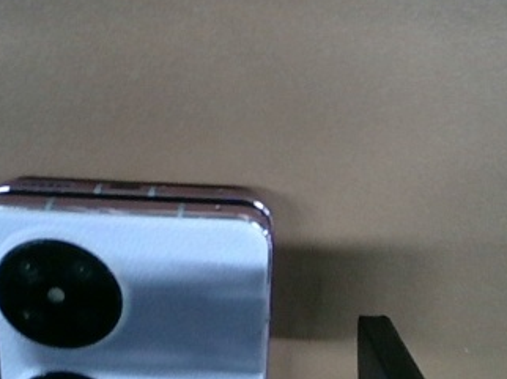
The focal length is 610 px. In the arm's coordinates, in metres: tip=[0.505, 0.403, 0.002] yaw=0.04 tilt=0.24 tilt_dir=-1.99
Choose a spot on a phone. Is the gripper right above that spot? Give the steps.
Phone: pixel (126, 340)
Spot straight below the gripper: (179, 329)
Gap right in the picture ≈ -0.011 m
Gap up in the picture ≈ 0.008 m
Picture right, in the arm's axes = (cos(yaw), sin(yaw)) = (cos(0.04), sin(0.04)) = (0.999, 0.040)
Picture up, in the arm's axes = (-sin(yaw), cos(yaw)) = (-0.040, 0.999)
Move = gap right × picture right + gap up × picture up = -0.011 × (0.999, 0.040) + 0.008 × (-0.040, 0.999) = (-0.011, 0.008) m
New position = tip + move = (0.505, 0.403) + (-0.011, 0.008) = (0.494, 0.411) m
Length of the move = √((-0.011)² + 0.008²) = 0.014 m
Lined up (within 0.02 m)? 0.014 < 0.02, so yes
